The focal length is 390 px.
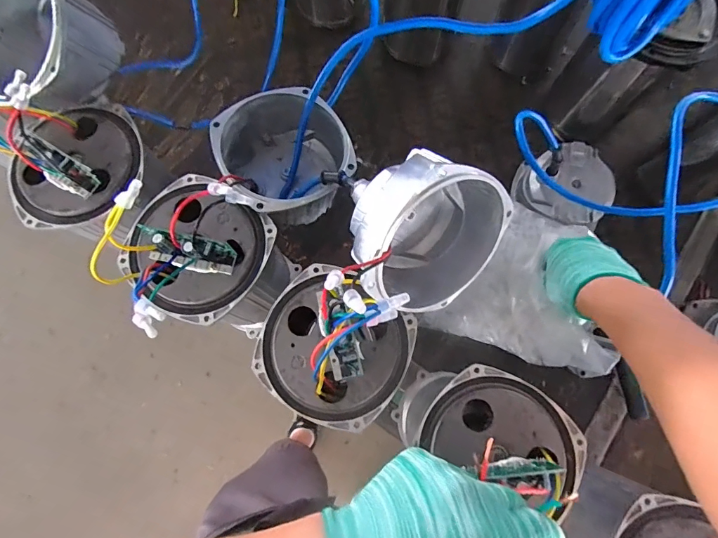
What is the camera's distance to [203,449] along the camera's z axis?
1.328 metres

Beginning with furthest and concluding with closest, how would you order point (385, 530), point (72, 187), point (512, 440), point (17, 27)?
point (17, 27) > point (72, 187) > point (512, 440) > point (385, 530)

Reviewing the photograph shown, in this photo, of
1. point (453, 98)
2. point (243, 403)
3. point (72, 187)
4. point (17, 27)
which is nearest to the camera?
point (72, 187)

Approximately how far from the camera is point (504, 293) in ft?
1.716

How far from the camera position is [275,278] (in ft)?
1.484

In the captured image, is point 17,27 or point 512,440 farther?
point 17,27

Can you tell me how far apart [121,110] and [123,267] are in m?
0.177

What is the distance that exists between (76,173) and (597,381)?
687 millimetres

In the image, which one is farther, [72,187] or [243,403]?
[243,403]

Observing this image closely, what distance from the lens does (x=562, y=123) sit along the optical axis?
0.634 m

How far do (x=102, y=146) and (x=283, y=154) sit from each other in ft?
0.615

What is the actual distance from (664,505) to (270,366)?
13.57 inches

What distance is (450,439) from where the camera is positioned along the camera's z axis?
0.332 metres

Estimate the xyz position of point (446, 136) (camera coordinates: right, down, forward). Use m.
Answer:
(0.147, -0.223, 0.659)

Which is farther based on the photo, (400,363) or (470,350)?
(470,350)

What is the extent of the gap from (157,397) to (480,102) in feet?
4.489

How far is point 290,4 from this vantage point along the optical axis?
28.19 inches

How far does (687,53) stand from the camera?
443 millimetres

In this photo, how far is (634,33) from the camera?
0.319 meters

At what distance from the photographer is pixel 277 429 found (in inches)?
49.59

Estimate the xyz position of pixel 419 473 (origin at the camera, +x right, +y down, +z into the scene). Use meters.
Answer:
(0.038, 0.131, 0.250)

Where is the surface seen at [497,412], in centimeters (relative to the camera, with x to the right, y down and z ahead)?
(11.9, 12.3, 33.6)

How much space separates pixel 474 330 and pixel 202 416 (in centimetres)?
112.6
